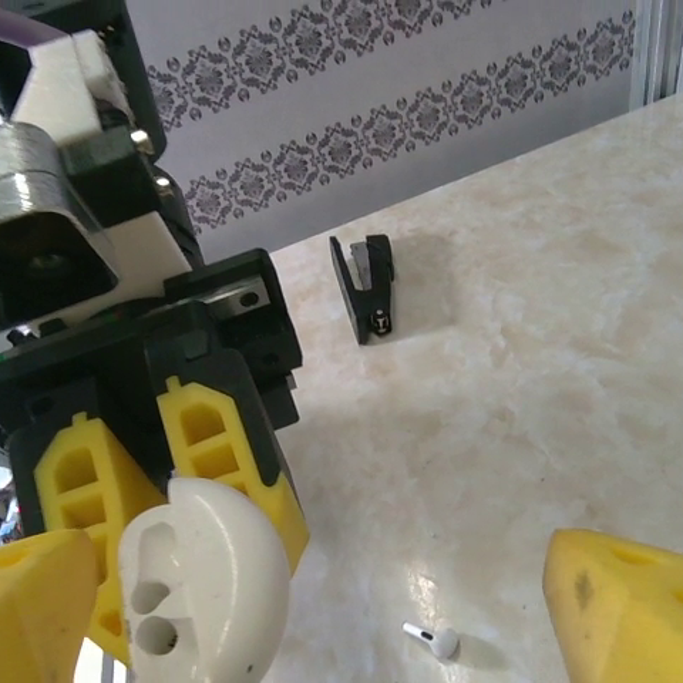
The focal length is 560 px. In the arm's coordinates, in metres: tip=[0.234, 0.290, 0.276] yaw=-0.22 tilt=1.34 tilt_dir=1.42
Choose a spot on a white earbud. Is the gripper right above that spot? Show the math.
White earbud: at (441, 643)
Going straight down, the gripper lands: below the image
Offset right in the image ~ -0.002 m
Offset up in the image ~ 0.088 m
Image right, in the arm's axes = (cos(yaw), sin(yaw)) = (cos(-0.22), sin(-0.22)) = (0.976, -0.218)
Image up, in the arm's axes = (-sin(yaw), cos(yaw)) = (0.218, 0.976)
Move = offset right * image right + offset up * image up = -0.002 * (0.976, -0.218) + 0.088 * (0.218, 0.976) = (0.017, 0.086) m
New position = tip + move = (0.234, 0.290) + (0.017, 0.086) = (0.251, 0.376) m
Distance to move = sqrt(0.017**2 + 0.086**2) = 0.088 m
Lined up (within 0.02 m)? 0.088 >= 0.02, so no
